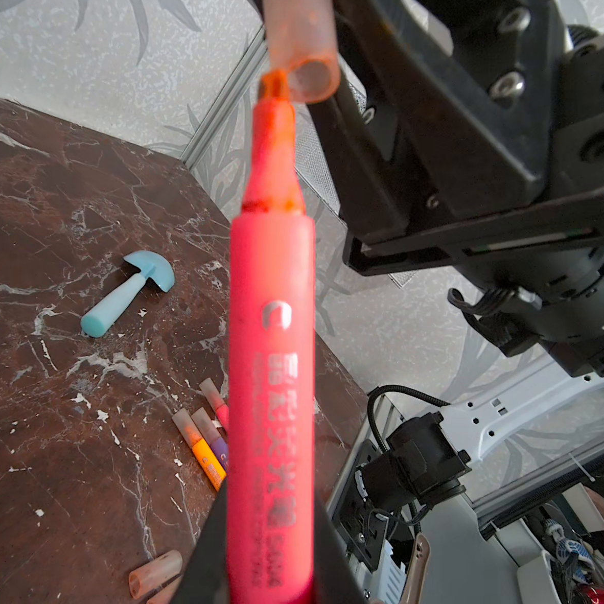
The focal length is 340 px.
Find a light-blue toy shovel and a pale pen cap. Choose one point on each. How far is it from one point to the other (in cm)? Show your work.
Light-blue toy shovel: at (132, 291), depth ≈ 40.4 cm
Pale pen cap: at (304, 43), depth ≈ 7.1 cm
Offset in the image plane ≈ 17.5 cm
Depth offset = 40.4 - 7.1 = 33.3 cm
Distance = √(offset in the image plane² + depth offset²) = √(17.5² + 33.3²) = 37.6 cm
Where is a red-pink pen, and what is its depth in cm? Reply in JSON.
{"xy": [270, 363], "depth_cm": 5.6}
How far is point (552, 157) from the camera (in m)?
0.09
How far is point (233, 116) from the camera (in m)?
0.87
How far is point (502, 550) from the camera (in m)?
0.67
